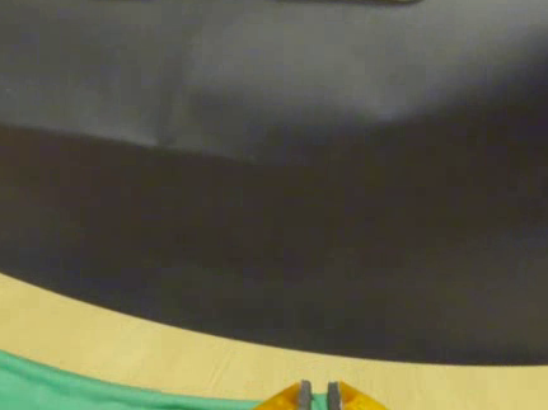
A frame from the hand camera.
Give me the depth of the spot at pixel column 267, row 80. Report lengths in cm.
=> Roughly 31.4cm.
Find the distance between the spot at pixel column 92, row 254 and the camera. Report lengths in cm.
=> Roughly 37.7cm.
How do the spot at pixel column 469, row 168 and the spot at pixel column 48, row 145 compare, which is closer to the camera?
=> The spot at pixel column 469, row 168.
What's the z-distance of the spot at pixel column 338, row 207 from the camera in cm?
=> Roughly 32.7cm.
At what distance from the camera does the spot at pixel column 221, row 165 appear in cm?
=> Roughly 33.2cm.
